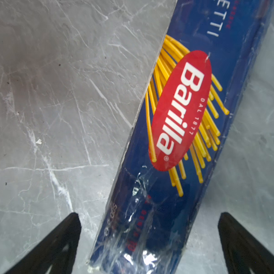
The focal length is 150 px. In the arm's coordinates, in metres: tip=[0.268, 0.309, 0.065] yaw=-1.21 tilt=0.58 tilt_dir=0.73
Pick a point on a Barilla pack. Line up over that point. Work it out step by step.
Barilla pack: at (186, 107)
Going straight down, the gripper lands at: (153, 211)
Error right in the picture ≈ 0.024 m
Error up in the picture ≈ 0.068 m
Picture right, in the arm's axes = (cos(yaw), sin(yaw)) = (cos(-1.21), sin(-1.21)) = (0.353, -0.936)
Picture up, in the arm's axes = (-sin(yaw), cos(yaw)) = (0.936, 0.353)
Move = error right * picture right + error up * picture up = 0.024 * (0.353, -0.936) + 0.068 * (0.936, 0.353) = (0.072, 0.002) m
New position = tip + move = (0.268, 0.309) + (0.072, 0.002) = (0.340, 0.311) m
Length of the move = sqrt(0.072^2 + 0.002^2) = 0.072 m
Lined up to begin with (within 0.02 m)? 0.072 >= 0.02, so no
